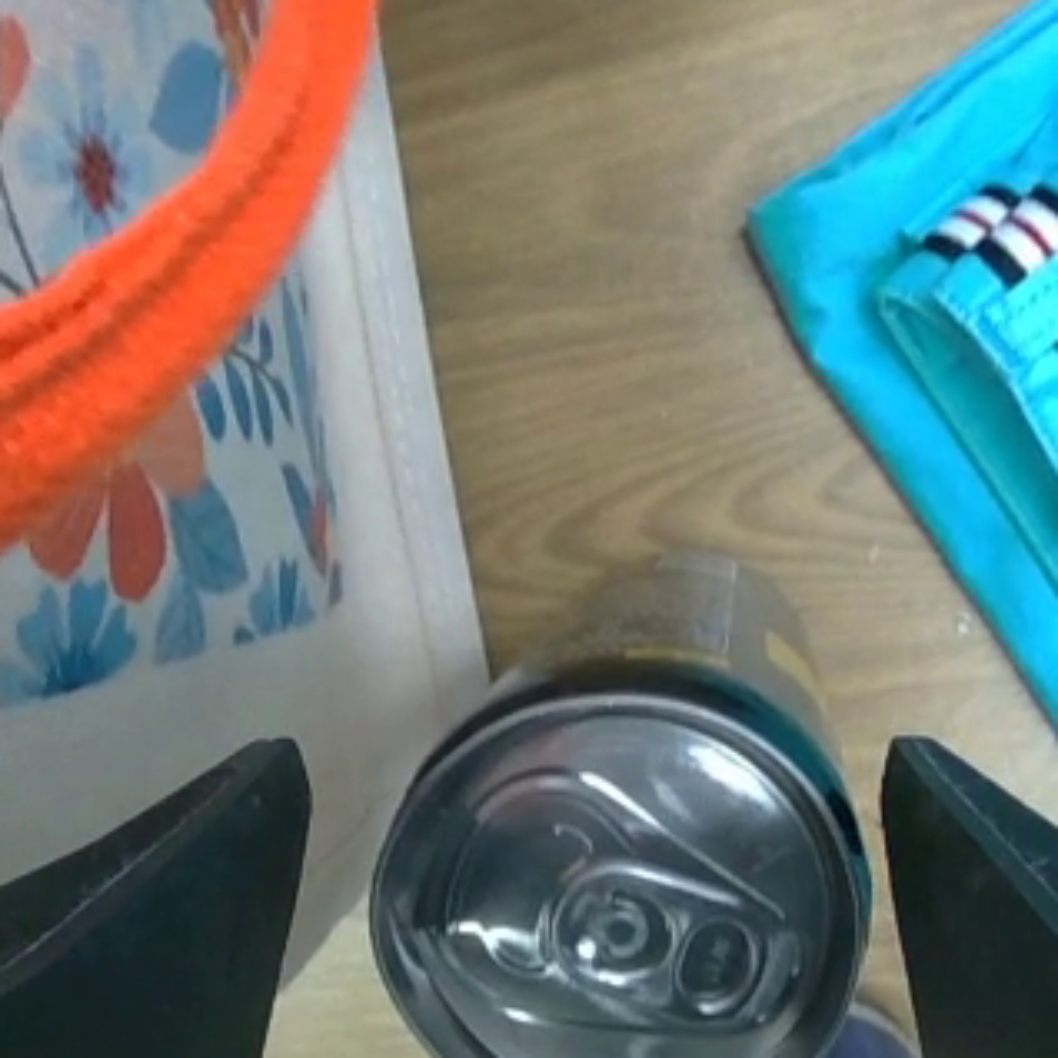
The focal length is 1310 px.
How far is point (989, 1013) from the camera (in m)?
0.105
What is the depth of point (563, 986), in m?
0.144
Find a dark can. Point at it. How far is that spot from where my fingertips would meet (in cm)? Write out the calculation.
Where the fingertips would meet: pixel (587, 776), depth ≈ 14.9 cm
Dark can: pixel (620, 880), depth ≈ 14.4 cm
Ahead = object depth - fingertip depth = 14.4 - 14.9 = -0.5 cm
Right of the fingertips ≈ 0.4 cm
Down from the fingertips ≈ 1.1 cm
Distance = √(ahead² + right² + down²) = √((-0.5)² + 0.4² + 1.1²) = 1.3 cm
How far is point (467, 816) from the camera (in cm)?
14.5
